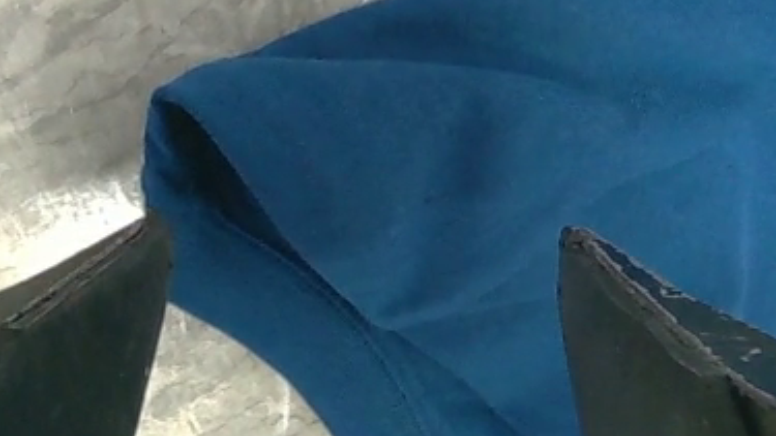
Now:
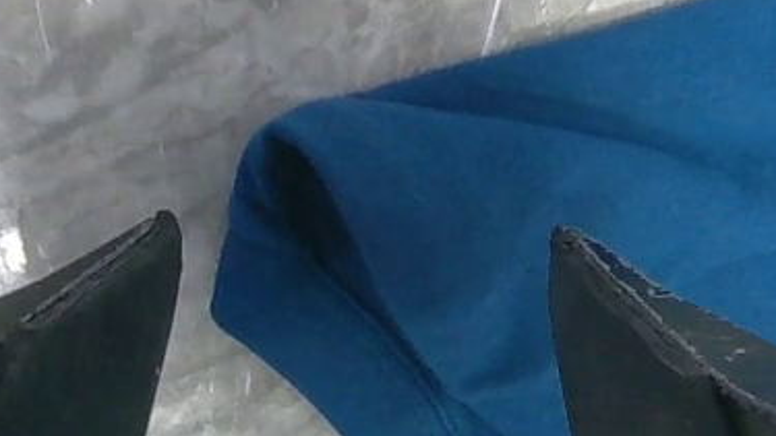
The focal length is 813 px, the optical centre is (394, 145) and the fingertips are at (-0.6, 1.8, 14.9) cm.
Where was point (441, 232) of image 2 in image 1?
[332, 172]
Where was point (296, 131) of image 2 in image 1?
[186, 94]
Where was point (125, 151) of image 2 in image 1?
[39, 116]
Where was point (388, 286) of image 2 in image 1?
[288, 226]
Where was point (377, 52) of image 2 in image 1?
[262, 7]
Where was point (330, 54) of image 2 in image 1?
[218, 12]
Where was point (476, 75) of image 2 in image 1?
[358, 22]
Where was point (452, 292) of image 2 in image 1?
[352, 226]
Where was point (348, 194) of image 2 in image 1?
[237, 146]
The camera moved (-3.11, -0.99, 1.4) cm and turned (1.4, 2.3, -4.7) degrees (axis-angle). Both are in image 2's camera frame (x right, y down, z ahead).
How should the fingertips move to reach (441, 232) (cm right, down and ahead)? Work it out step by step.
In image 1: (332, 172)
Lens distortion: small
Corrected for the turn = (332, 172) rotated by (-1.4, -2.3, 4.7) degrees = (296, 185)
Disparity in x = 296 - 441 = -145 px
Pixels from centre = 296 - 394 = -98 px
Depth = (focal length * move right - pixels from centre * move ahead) / disparity = (813 * (-3.11) - (-98) * 1.4) / (-145) = (-2528.43 - (-137.2)) / (-145) = -2391.23 / (-145) = 16.5 cm
Right of the camera = (x - centre x) * depth / focal length = (441 - 394) * 16.5 / 813 = 1.0 cm
Down from the camera = (y - centre y) * depth / focal length = (232 - 145) * 16.5 / 813 = 1.8 cm
From the fingertips = (right, down, depth) - fingertips = (1.0, 1.8, 16.5) - (-0.6, 1.8, 14.9) = (1.6, 0.0, 1.6) cm
Is that point where the fingertips would close? maybe
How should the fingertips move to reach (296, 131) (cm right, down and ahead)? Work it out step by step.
In image 1: (186, 94)
Lens distortion: small
Corrected for the turn = (186, 94) rotated by (-1.4, -2.3, 4.7) degrees = (155, 95)
Disparity in x = 155 - 296 = -141 px
Pixels from centre = 155 - 394 = -239 px
Depth = (focal length * move right - pixels from centre * move ahead) / disparity = (813 * (-3.11) - (-239) * 1.4) / (-141) = (-2528.43 - (-334.6)) / (-141) = -2193.83 / (-141) = 15.6 cm
Right of the camera = (x - centre x) * depth / focal length = (296 - 394) * 15.6 / 813 = -1.9 cm
Down from the camera = (y - centre y) * depth / focal length = (131 - 145) * 15.6 / 813 = -0.3 cm
From the fingertips = (right, down, depth) - fingertips = (-1.9, -0.3, 15.6) - (-0.6, 1.8, 14.9) = (-1.3, -2.1, 0.7) cm
Is that point where the fingertips would close? no
